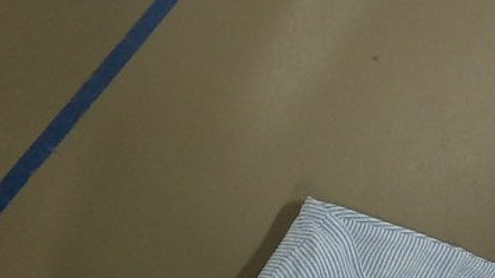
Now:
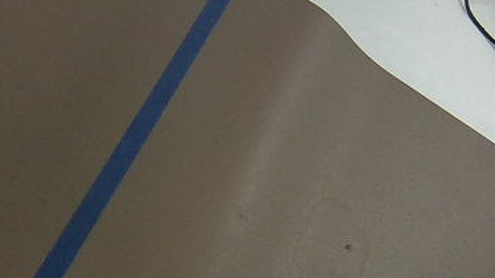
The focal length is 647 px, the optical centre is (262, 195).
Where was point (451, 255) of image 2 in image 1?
[463, 83]
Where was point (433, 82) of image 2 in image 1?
out of view
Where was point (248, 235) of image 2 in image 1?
[295, 33]
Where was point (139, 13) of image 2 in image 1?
out of view
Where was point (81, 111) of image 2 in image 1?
out of view
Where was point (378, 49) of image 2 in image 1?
out of view
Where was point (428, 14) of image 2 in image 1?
out of view
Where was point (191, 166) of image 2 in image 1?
out of view
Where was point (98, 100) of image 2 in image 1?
out of view
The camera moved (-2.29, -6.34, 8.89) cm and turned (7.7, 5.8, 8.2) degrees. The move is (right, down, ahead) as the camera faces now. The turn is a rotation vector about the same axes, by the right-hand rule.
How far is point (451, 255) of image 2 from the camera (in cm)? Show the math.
In image 1: (463, 83)
Lens distortion: small
Without the rotation = (463, 83) rotated by (-7.7, -5.8, -8.2) degrees = (380, 151)
Disparity in y = 151 - 255 = -104 px
Pixels from centre = 151 - 195 = -44 px
Depth = (focal length * move down - pixels from centre * move ahead) / disparity = (647 * (-6.34) - (-44) * 8.89) / (-104) = (-4101.98 - (-391.16)) / (-104) = -3710.82 / (-104) = 35.7 cm
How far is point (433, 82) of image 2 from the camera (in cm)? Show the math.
In image 1: out of view, so can't triangulate
Depth by eye: about 54.8 cm
